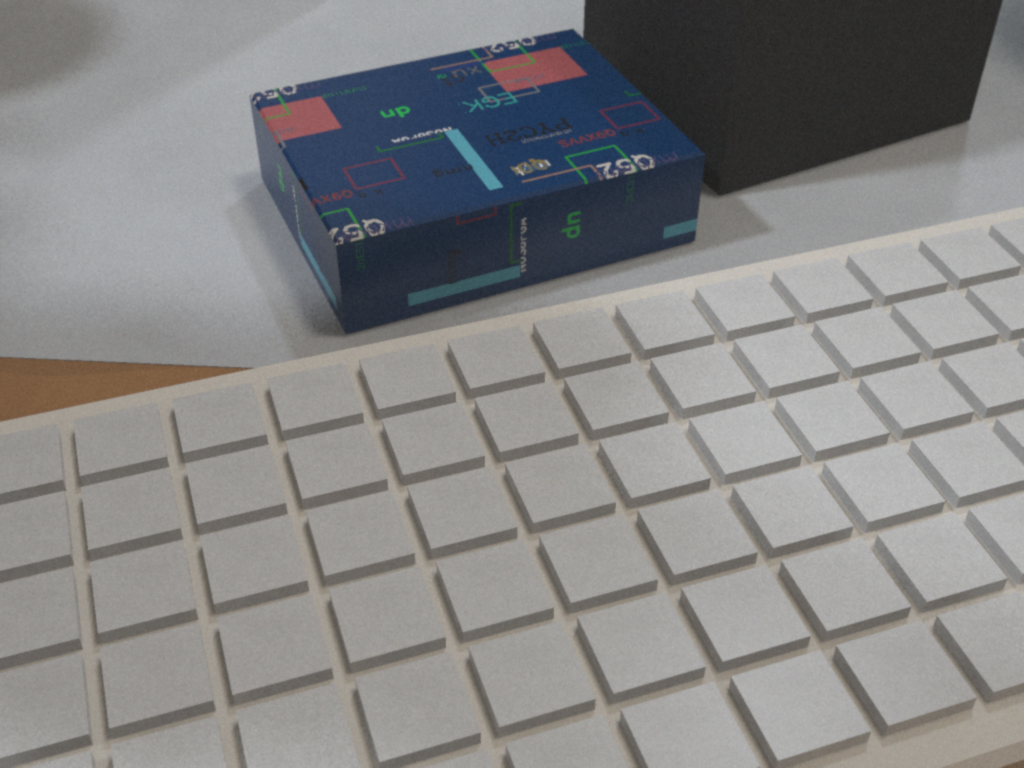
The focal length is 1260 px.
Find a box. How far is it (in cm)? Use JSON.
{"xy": [472, 175], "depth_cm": 29.4}
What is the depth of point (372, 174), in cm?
29.4
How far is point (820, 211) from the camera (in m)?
0.330
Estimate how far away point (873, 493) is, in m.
0.232
